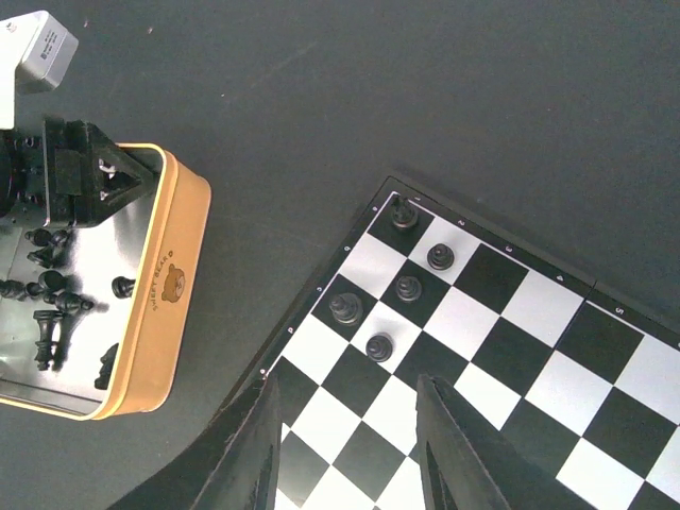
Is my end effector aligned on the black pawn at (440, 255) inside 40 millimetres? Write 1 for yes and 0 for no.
0
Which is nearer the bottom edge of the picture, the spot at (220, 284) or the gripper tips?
the gripper tips
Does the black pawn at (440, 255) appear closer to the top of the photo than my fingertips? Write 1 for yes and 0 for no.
1
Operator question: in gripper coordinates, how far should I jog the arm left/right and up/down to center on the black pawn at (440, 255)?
56 millimetres to the right; 36 millimetres down
